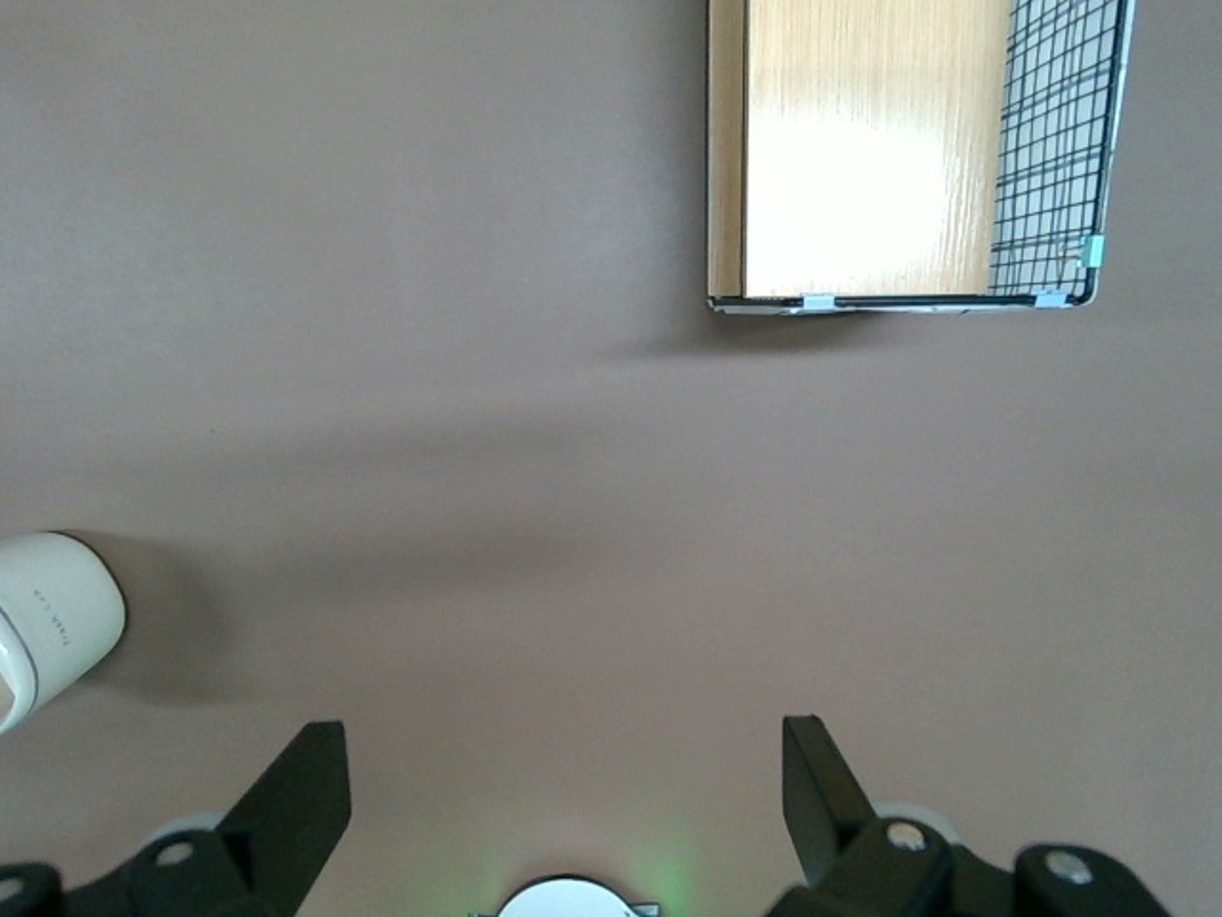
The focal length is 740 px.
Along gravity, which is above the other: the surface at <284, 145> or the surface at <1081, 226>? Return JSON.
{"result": "surface at <1081, 226>"}
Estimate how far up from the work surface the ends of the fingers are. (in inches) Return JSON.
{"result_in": 18.8}
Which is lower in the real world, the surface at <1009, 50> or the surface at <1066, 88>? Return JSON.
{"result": "surface at <1009, 50>"}
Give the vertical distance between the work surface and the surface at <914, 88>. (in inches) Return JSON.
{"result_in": 6.2}
